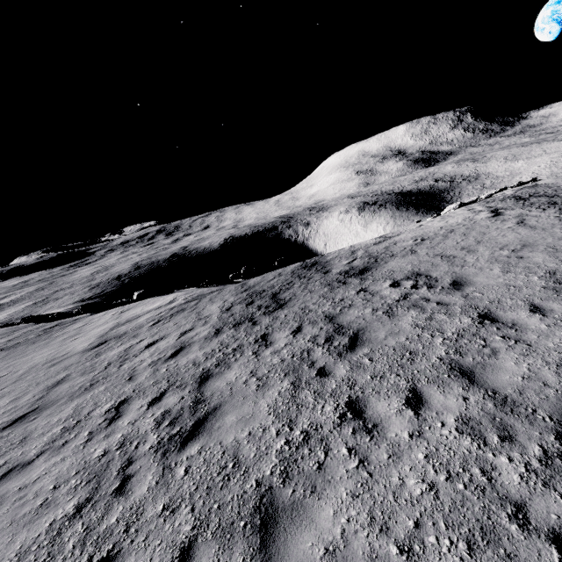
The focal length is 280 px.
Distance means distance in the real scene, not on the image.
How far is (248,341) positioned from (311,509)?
5420mm

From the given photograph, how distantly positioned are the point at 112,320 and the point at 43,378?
5.84 meters

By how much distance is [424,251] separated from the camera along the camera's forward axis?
12781 mm

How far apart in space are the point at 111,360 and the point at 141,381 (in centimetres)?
297

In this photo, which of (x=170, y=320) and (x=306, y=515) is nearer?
(x=306, y=515)

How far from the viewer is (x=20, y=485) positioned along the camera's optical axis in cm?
531

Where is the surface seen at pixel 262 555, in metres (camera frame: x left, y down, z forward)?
(0.22, 3.17, 3.25)

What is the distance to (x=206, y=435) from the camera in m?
5.30

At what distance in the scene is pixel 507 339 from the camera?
5.72m

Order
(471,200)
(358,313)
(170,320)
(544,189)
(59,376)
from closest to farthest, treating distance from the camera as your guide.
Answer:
(358,313)
(59,376)
(170,320)
(544,189)
(471,200)

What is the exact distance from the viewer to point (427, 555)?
289cm

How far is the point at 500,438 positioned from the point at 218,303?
11.4 meters

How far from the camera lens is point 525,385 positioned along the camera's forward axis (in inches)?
179

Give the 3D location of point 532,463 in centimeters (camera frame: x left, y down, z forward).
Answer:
(-309, 224, 345)

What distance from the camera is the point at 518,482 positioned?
3293mm

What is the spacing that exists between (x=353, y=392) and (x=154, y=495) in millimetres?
3723

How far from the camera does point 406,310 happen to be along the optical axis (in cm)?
797

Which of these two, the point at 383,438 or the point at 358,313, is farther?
the point at 358,313

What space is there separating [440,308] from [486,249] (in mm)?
5369

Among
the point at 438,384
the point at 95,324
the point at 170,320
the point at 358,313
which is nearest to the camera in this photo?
the point at 438,384

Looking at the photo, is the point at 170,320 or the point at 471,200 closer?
the point at 170,320

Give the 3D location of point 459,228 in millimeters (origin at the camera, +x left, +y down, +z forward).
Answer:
(-9584, -2802, 15070)

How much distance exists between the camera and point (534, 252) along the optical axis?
9500 millimetres
